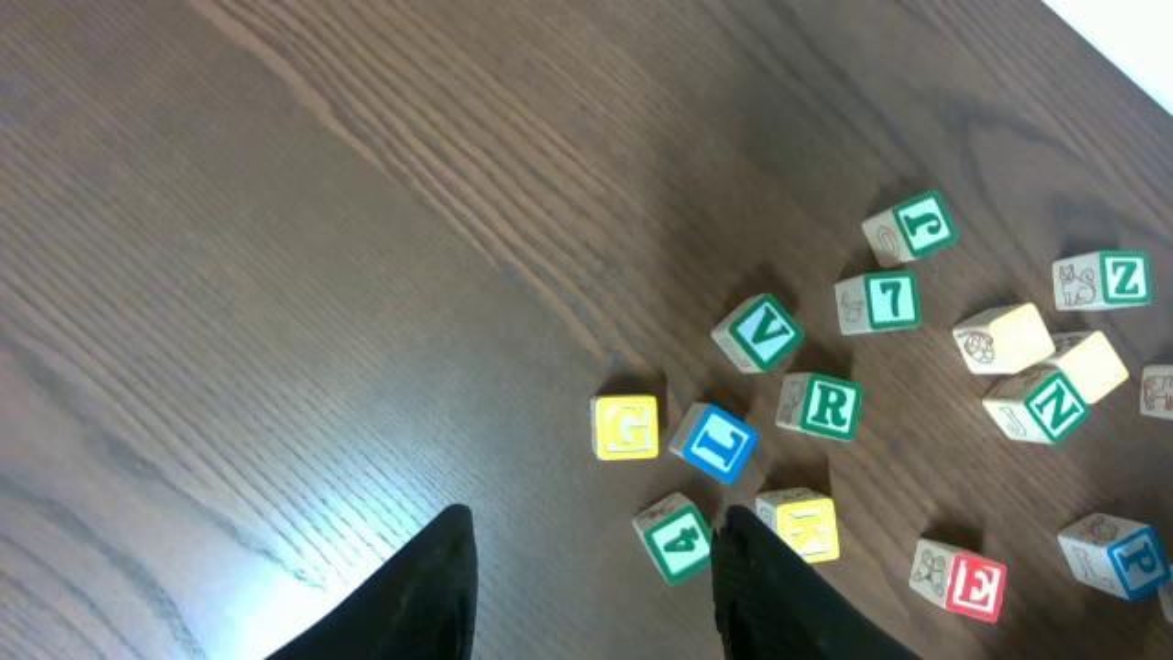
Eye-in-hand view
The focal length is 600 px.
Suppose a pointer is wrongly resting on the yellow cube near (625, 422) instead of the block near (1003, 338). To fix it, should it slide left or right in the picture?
Right.

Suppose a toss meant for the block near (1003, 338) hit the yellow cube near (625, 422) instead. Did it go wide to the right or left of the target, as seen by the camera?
Left.

